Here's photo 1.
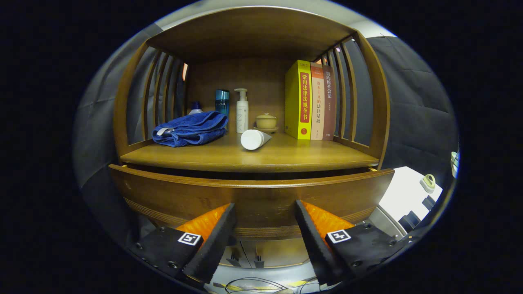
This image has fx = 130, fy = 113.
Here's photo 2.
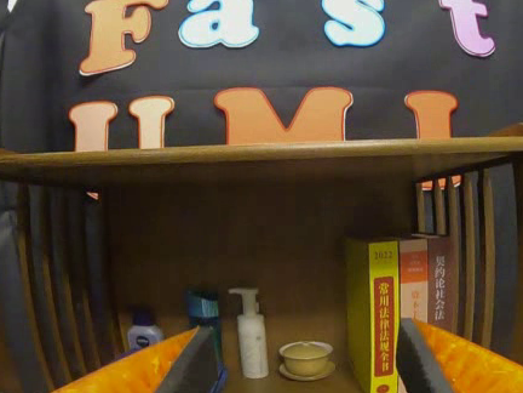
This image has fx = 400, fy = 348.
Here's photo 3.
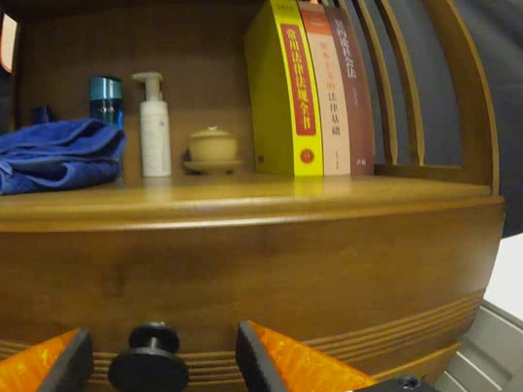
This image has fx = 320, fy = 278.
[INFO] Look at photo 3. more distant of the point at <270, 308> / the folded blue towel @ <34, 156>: folded blue towel @ <34, 156>
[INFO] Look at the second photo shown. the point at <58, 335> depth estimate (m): 0.47
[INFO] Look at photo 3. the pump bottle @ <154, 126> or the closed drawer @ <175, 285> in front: closed drawer
